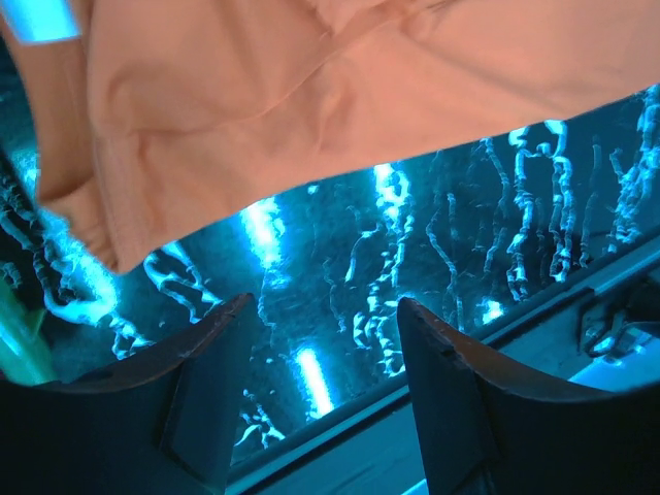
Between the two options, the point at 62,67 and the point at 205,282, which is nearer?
the point at 62,67

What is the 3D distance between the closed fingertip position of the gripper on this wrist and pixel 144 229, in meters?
0.127

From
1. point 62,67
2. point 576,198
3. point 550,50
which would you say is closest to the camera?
point 62,67

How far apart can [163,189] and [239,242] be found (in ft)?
0.192

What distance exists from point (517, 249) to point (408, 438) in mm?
219

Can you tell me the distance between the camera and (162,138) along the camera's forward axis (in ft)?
0.711

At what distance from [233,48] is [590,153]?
34.8 cm

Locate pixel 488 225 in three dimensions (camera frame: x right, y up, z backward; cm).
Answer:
(13.9, 2.3, -35.6)

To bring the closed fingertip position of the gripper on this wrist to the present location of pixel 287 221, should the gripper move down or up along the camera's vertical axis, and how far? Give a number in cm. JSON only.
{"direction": "up", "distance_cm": 3.9}

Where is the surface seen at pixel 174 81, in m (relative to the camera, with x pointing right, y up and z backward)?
(-0.080, 0.086, -0.203)

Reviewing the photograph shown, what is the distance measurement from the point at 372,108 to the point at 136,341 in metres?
0.211

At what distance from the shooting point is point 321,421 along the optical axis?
0.351m

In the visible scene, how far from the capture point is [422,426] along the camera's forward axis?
0.359 ft

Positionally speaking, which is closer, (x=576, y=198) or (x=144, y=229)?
(x=144, y=229)

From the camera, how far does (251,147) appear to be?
9.04 inches

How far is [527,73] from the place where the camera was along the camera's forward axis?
1.033 ft

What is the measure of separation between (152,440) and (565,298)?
1.604ft

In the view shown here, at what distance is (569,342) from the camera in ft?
1.586

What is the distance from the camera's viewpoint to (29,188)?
202 mm

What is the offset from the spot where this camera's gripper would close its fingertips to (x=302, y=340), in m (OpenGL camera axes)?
(-0.020, -0.050, -0.161)

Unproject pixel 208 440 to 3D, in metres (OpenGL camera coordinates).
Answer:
(-0.029, -0.044, -0.093)

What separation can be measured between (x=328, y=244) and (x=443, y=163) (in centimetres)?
11.1

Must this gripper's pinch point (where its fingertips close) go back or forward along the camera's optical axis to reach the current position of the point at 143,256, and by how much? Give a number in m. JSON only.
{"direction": "forward", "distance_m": 0.075}

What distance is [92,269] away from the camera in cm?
22.8

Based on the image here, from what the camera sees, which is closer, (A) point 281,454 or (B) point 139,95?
(B) point 139,95

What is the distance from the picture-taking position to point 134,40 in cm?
18.7

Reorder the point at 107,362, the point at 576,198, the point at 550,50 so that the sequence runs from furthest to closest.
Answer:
the point at 576,198 > the point at 550,50 > the point at 107,362
